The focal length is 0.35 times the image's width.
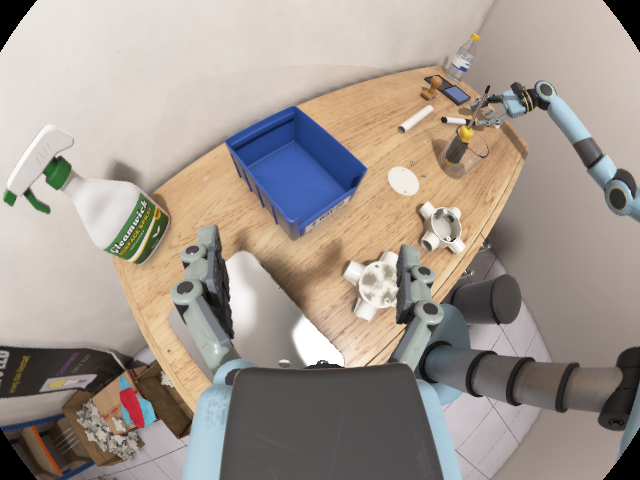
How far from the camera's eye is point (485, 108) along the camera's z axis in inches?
21.42

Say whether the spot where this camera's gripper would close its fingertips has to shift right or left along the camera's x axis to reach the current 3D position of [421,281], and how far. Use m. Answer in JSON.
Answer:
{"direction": "right", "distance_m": 0.061}

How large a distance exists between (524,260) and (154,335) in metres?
1.798

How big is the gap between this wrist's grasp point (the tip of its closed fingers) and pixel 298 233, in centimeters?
16.5

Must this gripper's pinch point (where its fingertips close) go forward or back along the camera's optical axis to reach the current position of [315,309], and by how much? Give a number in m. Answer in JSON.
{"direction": "forward", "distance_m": 0.159}

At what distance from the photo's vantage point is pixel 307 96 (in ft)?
1.446

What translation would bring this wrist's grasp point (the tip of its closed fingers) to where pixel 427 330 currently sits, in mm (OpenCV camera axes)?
(53, 30, -59)

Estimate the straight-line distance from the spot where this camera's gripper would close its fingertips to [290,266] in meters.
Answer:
0.182

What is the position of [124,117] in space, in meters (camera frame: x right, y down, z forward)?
(-0.282, -0.177, 0.199)

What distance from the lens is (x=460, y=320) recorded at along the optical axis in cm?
84.1

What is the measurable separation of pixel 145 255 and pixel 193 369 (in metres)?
0.193

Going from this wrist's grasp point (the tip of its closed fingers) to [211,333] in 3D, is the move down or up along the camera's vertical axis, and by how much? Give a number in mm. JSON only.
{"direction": "down", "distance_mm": 21}

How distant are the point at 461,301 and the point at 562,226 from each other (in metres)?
0.755

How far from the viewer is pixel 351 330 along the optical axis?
0.298 metres

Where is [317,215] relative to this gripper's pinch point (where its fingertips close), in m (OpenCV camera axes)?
(0.002, -0.043, 0.153)

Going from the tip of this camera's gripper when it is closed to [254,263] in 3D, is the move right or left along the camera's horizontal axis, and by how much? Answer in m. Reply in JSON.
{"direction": "left", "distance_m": 0.085}

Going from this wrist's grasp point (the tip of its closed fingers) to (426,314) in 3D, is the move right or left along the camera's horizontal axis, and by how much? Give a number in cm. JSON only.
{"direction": "right", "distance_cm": 5.3}

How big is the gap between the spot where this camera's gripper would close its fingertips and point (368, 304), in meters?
0.174

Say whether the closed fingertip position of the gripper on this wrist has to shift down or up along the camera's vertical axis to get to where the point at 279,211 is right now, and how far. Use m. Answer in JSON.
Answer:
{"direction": "up", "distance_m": 0.043}

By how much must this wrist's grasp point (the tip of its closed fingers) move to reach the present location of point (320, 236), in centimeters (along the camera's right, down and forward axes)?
(0.6, -1.5, 19.4)
